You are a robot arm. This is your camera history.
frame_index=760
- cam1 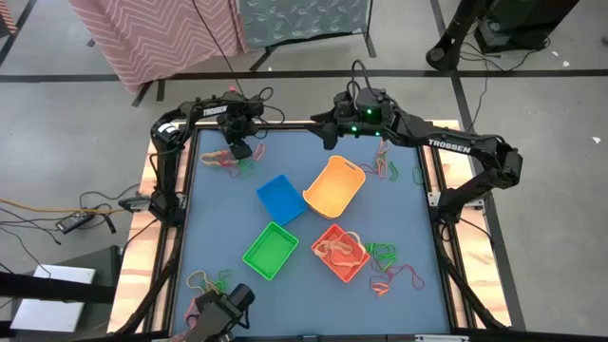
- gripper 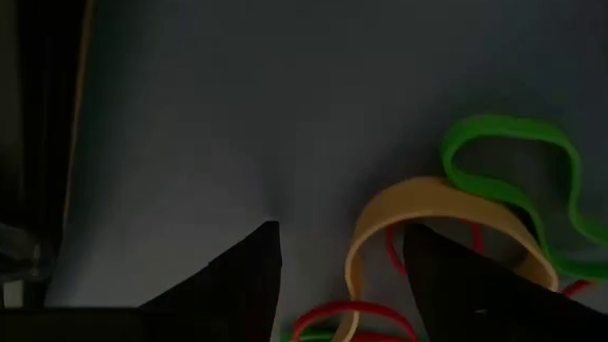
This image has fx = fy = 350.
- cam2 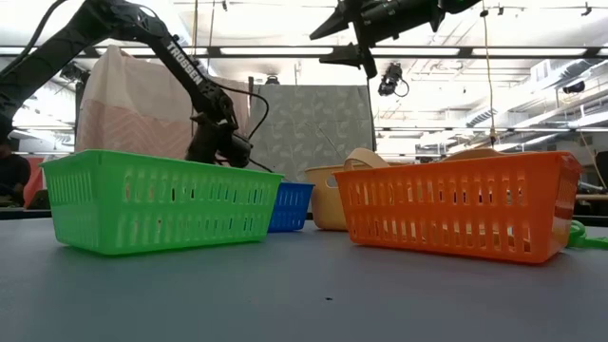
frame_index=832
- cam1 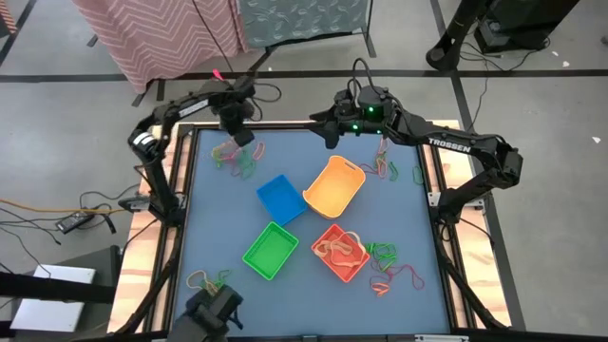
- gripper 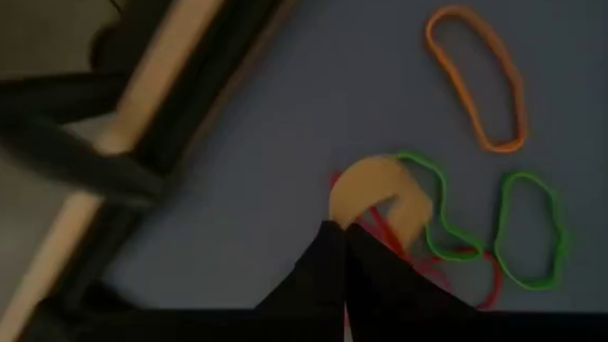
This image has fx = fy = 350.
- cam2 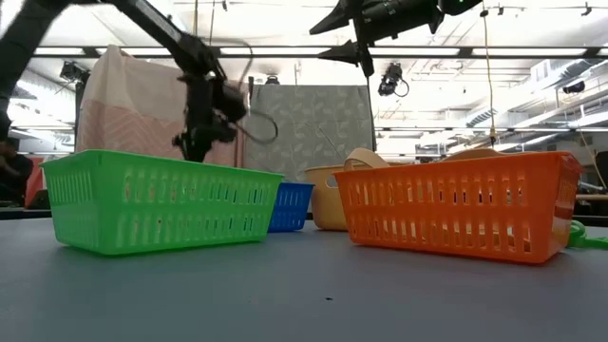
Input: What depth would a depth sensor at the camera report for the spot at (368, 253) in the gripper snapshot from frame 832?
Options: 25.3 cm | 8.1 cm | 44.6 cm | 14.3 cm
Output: 8.1 cm
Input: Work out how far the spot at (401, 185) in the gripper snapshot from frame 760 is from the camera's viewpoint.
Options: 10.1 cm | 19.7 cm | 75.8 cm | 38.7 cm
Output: 10.1 cm
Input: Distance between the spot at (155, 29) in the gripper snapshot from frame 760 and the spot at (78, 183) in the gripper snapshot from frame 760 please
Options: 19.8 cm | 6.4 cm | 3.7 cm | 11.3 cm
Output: 6.4 cm
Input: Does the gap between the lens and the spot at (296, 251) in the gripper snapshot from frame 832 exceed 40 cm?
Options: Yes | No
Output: No
